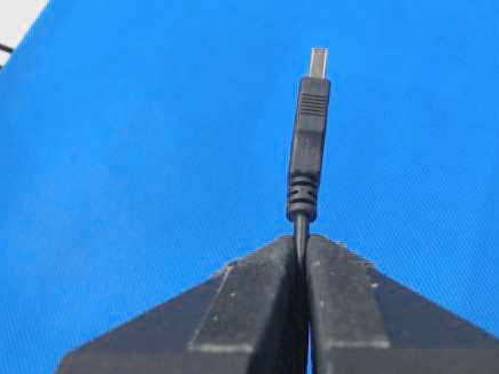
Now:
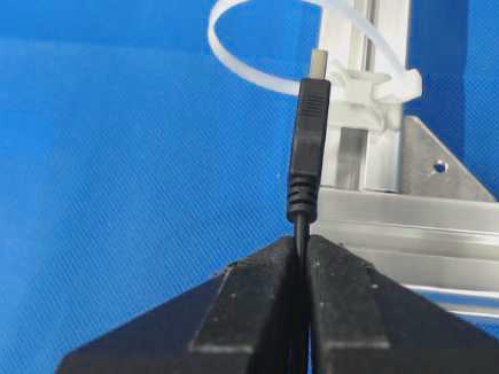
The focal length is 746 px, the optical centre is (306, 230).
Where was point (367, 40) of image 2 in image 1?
out of view
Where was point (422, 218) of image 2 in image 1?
out of view
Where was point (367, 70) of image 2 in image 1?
out of view
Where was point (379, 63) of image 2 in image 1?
out of view
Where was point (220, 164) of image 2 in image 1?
out of view
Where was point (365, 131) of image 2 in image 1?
out of view
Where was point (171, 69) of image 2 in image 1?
out of view
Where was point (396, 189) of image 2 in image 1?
out of view
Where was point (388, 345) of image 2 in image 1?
on the gripper
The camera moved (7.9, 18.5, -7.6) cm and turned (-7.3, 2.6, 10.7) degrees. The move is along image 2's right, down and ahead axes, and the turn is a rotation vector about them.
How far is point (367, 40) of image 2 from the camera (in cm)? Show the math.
Same point in image 1: out of view, so can't triangulate
Estimated depth ≈ 25.3 cm
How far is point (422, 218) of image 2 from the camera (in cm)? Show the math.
Same point in image 1: out of view, so can't triangulate
Estimated depth ≈ 22.3 cm
